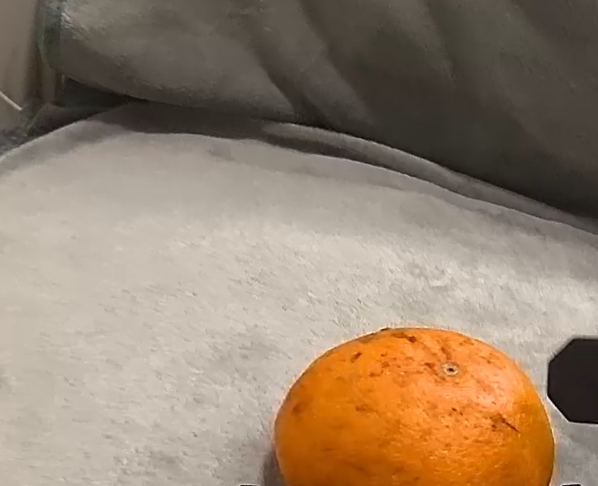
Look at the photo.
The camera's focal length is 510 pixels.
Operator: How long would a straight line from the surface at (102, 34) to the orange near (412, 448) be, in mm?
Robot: around 260 mm
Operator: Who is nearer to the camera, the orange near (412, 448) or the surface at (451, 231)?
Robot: the orange near (412, 448)
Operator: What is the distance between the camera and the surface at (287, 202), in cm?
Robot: around 25.5 cm
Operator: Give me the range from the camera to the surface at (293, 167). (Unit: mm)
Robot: around 286 mm
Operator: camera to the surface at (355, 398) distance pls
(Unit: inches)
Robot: around 4.3 in
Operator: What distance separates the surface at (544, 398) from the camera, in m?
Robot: around 0.172 m
